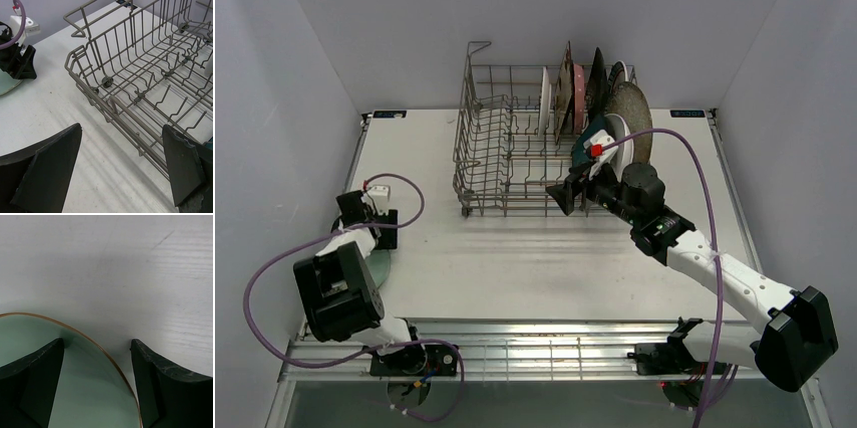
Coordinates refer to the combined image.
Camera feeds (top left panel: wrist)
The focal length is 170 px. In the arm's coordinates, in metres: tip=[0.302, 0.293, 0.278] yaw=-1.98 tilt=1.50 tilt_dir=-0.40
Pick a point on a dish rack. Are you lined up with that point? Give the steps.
Dish rack: at (133, 89)
Where the gripper would land if it went straight down: (134, 187)
Gap right in the picture ≈ -0.001 m
Gap up in the picture ≈ 0.250 m
Picture right, in the arm's axes = (cos(yaw), sin(yaw)) = (cos(-1.98), sin(-1.98)) = (-0.398, -0.917)
Picture up, in the arm's axes = (-sin(yaw), cos(yaw)) = (0.917, -0.398)
Move = gap right × picture right + gap up × picture up = -0.001 × (-0.398, -0.917) + 0.250 × (0.917, -0.398) = (0.230, -0.099) m
New position = tip + move = (0.302, 0.293) + (0.230, -0.099) = (0.532, 0.194) m
Distance to move = √(0.230² + (-0.099)²) = 0.250 m
Lined up (within 0.02 m)? 0.250 ≥ 0.02, so no
